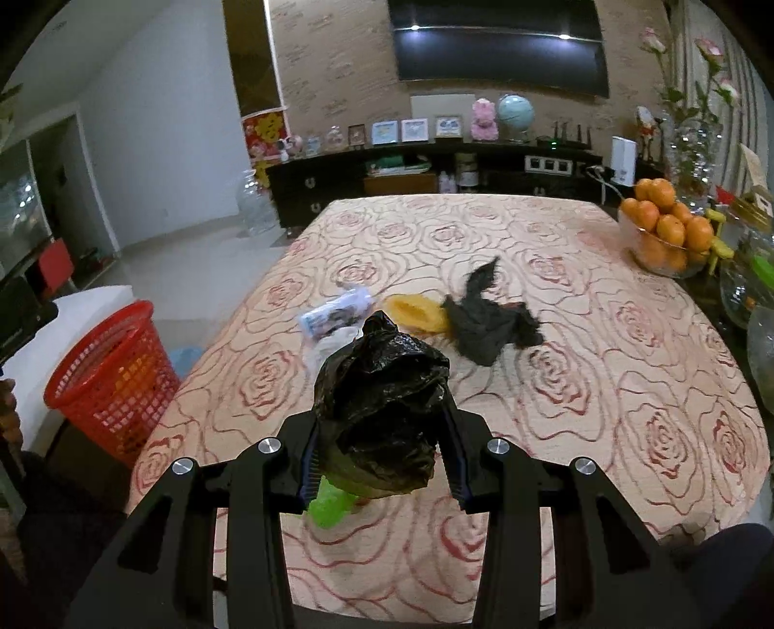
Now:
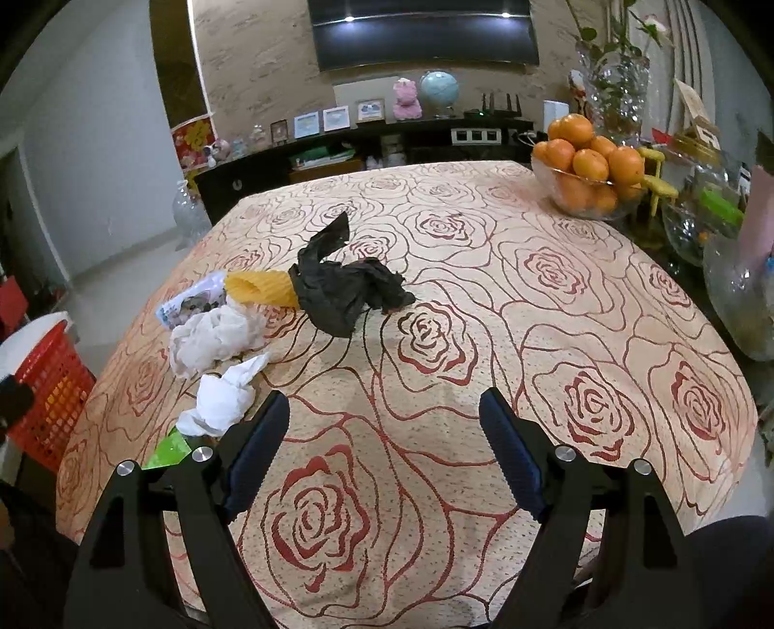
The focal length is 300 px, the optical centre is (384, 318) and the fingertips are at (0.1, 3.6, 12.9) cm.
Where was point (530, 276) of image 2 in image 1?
[621, 327]
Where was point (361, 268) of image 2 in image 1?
[517, 312]
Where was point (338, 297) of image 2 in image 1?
[495, 334]
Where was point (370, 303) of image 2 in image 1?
[510, 338]
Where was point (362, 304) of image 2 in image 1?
[506, 340]
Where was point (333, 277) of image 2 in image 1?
[491, 315]
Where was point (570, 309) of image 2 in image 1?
[650, 360]
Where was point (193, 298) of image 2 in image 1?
[340, 311]
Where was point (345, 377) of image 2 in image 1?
[493, 401]
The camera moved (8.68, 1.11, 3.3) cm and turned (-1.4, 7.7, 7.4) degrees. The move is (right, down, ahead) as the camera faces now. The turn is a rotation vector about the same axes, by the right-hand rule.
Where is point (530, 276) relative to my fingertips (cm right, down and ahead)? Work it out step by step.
In image 1: (621, 327)
Lens distortion: too large to triangulate
Estimated depth ≈ 24.6 cm
Right of the camera ≈ 13.2 cm
Down from the camera ≈ -3.9 cm
From the fingertips = (right, down, depth) - fingertips = (13.2, -3.9, 24.6) - (0.1, 3.6, 12.9) = (13.1, -7.5, 11.7) cm
Between the fingers? no
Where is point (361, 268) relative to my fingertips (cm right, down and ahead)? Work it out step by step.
In image 1: (517, 312)
Lens distortion: too large to triangulate
Estimated depth ≈ 19.7 cm
Right of the camera = (x - centre x) · depth / focal length = (361 - 384) · 19.7 / 300 = -1.5 cm
Down from the camera = (y - centre y) · depth / focal length = (268 - 318) · 19.7 / 300 = -3.3 cm
From the fingertips = (right, down, depth) - fingertips = (-1.5, -3.3, 19.7) - (0.1, 3.6, 12.9) = (-1.6, -6.9, 6.8) cm
Between the fingers? no
